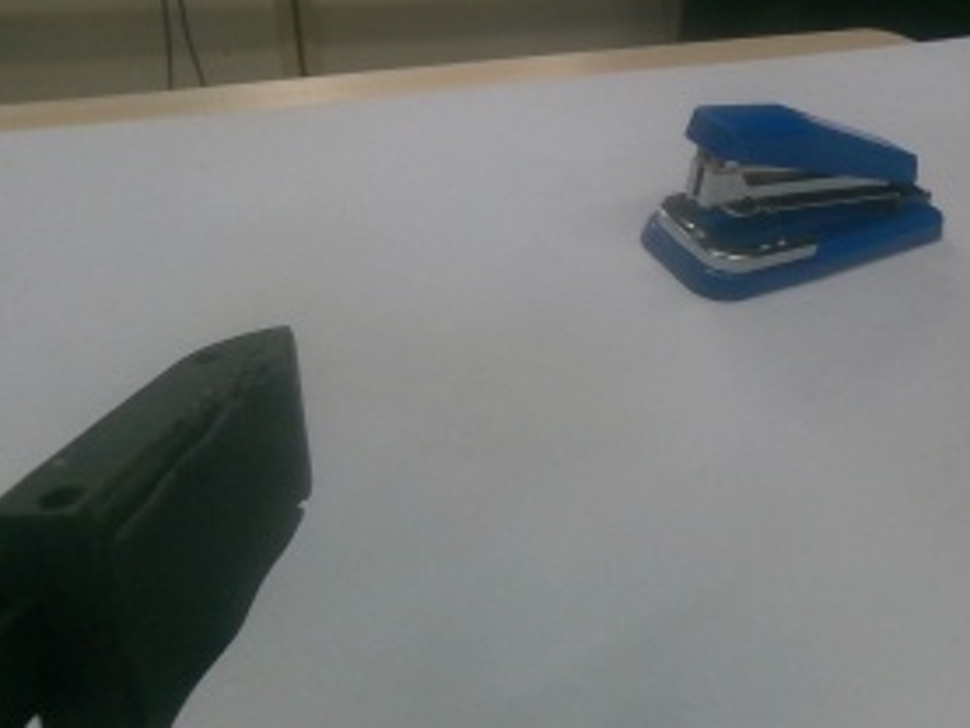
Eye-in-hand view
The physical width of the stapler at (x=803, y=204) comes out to 66mm.
